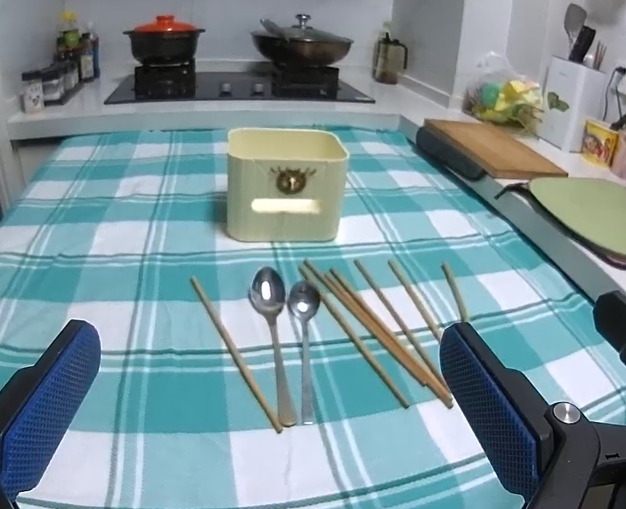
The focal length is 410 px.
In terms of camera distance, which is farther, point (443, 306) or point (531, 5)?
point (531, 5)

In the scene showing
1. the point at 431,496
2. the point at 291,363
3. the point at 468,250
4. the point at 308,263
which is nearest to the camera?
the point at 431,496

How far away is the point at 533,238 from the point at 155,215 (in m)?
0.61

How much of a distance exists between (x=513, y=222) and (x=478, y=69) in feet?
2.22

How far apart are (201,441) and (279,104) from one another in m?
0.86

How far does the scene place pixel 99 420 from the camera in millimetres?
296

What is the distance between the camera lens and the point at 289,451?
306 millimetres

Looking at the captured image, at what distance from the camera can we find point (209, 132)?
0.91 meters

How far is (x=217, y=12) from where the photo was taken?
1.24 metres

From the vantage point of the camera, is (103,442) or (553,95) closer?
(103,442)

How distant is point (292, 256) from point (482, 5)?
39.75 inches

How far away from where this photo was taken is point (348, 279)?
512mm

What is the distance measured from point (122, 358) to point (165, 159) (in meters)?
0.51

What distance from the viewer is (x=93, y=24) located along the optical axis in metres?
1.12

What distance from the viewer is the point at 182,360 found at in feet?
1.22

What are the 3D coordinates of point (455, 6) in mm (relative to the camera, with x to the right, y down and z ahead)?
(456, -730, 1015)

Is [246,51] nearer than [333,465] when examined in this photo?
No

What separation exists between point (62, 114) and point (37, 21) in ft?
1.26

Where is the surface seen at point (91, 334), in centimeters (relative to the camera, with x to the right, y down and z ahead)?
(-6.2, 2.4, 10.2)

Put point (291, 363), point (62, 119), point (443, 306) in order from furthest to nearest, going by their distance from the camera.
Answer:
point (62, 119)
point (443, 306)
point (291, 363)

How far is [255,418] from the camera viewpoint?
1.082ft

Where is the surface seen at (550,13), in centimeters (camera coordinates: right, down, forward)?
(71.2, -65.4, 87.1)

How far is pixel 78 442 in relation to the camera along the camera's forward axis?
0.27m
